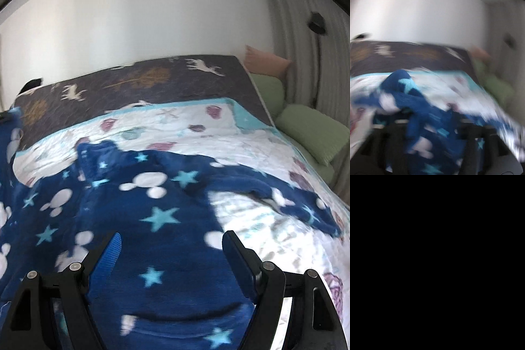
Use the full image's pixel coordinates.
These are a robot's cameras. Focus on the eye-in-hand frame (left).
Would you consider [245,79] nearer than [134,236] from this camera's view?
No

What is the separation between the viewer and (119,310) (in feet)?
0.389

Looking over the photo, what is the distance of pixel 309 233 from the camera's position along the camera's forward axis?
0.654 feet

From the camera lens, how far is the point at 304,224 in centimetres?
21.8

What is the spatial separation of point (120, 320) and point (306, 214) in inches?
13.07

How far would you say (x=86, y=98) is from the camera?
90.2 centimetres

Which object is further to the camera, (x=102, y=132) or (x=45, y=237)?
(x=102, y=132)

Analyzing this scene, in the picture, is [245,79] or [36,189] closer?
[36,189]

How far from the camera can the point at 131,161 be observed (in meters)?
0.369

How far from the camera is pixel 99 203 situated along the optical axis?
26.3cm

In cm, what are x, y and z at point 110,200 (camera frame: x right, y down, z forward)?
(-11.1, 4.3, 26.6)

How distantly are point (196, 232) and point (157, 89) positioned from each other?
927 millimetres

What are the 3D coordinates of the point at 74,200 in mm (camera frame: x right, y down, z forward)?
(-194, 46, 277)

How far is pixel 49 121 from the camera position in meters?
0.857

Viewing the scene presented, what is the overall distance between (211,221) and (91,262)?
180 mm

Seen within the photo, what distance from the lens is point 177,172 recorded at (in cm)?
32.3

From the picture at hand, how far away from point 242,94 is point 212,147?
0.671 metres

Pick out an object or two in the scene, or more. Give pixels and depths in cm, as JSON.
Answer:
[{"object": "bed quilt", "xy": [252, 221], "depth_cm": 22.6}, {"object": "dark blue fleece jacket", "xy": [144, 215], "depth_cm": 23.5}, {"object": "dark deer-print cover", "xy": [144, 80], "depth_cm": 92.7}]
